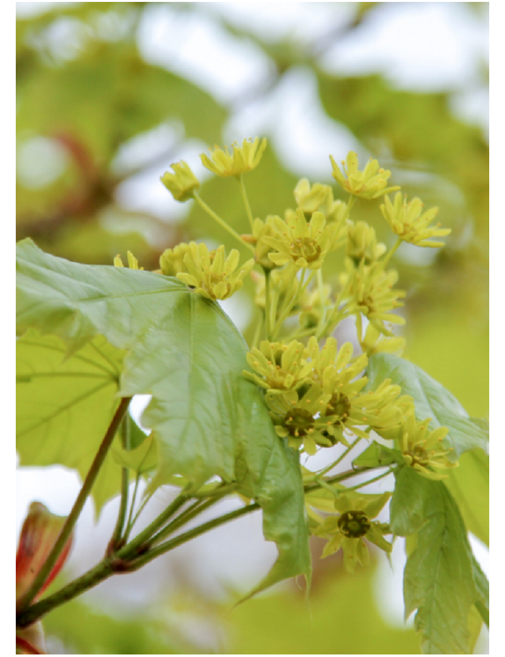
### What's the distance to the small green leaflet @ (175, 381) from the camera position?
Approximately 12.9 cm.

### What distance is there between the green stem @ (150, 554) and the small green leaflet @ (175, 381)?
Approximately 2.6 cm.

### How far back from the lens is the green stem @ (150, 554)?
Approximately 13.9 cm.

